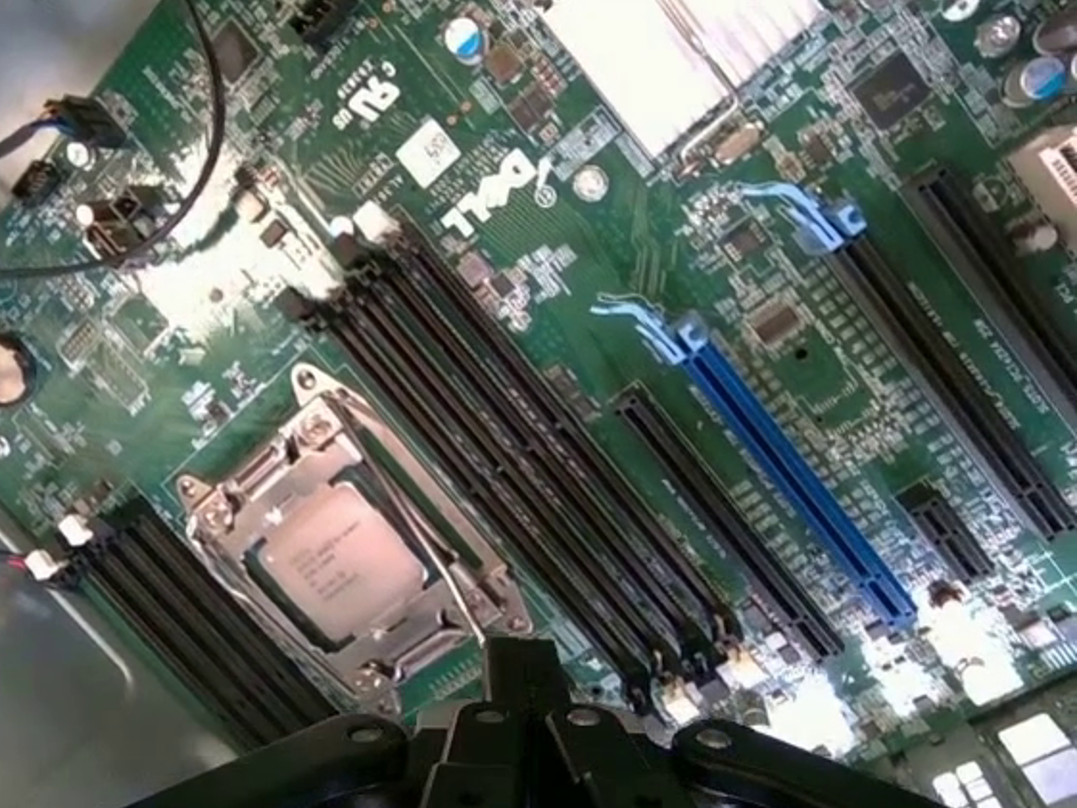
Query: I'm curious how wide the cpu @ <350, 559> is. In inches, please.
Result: 1.8
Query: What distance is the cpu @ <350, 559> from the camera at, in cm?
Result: 22.5
